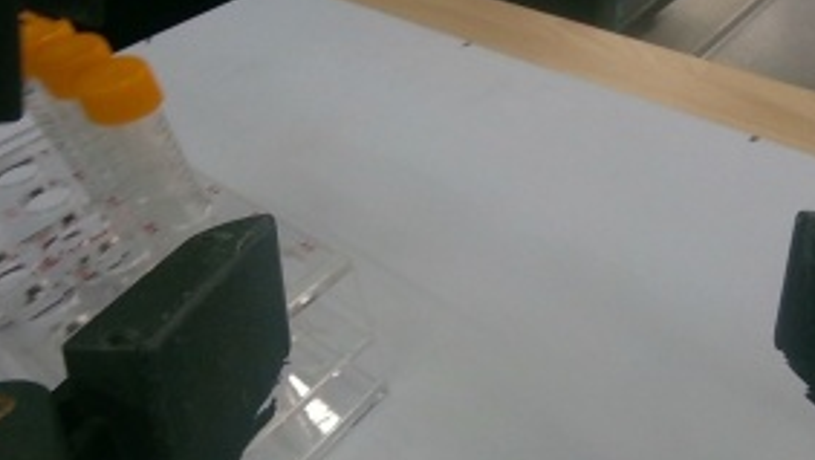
**Give the depth of the orange cap at pixel x=119, y=94 relative to the camera. (in cm) Digits only.**
16.9

**would the orange cap at pixel x=119, y=94 be more than 3.4 centimetres across**
no

